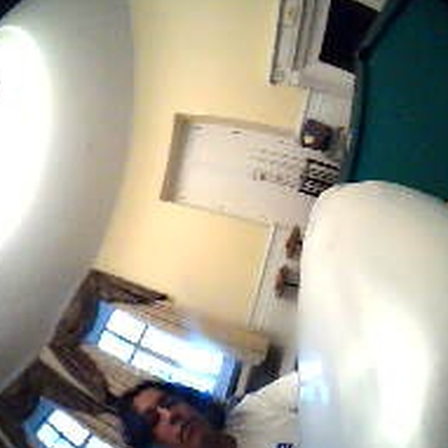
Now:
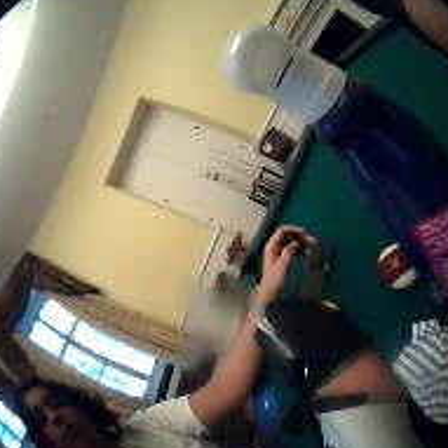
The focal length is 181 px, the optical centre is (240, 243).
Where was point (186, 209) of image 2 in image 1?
[240, 211]
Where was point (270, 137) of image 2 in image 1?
[309, 127]
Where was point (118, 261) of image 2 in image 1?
[182, 268]
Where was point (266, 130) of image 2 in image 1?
[303, 121]
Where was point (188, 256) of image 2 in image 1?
[249, 255]
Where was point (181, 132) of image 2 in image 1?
[222, 139]
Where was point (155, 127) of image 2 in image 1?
[196, 139]
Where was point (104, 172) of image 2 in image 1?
[155, 188]
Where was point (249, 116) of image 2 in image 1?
[284, 111]
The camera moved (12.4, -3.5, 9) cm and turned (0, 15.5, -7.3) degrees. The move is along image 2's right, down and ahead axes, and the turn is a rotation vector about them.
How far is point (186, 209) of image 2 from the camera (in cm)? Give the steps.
Match in image 1: (240, 211)
Lens distortion: small
Without the rotation = (240, 211) rotated by (0, -15.5, 7.3) degrees = (194, 207)
Shift in x = 194 - 186 = 8 px, too small to triangulate
Estimated depth ~ 271.1 cm
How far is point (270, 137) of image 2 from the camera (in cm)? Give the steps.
Match in image 1: (309, 127)
Lens distortion: too large to triangulate
Estimated depth ~ 221.3 cm
